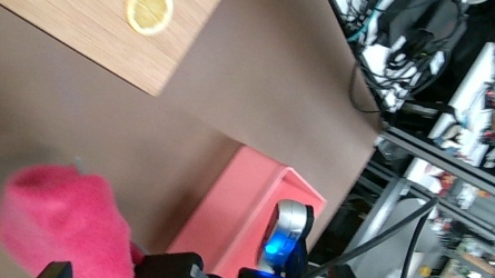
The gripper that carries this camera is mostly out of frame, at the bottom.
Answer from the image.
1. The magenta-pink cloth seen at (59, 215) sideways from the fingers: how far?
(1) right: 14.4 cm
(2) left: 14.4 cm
(2) left: 14.4 cm
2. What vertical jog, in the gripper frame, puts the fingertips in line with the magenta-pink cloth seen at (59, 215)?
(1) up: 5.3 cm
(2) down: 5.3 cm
(2) down: 5.3 cm
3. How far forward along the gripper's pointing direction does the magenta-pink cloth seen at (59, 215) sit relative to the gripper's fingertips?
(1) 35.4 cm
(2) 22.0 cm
(2) 22.0 cm
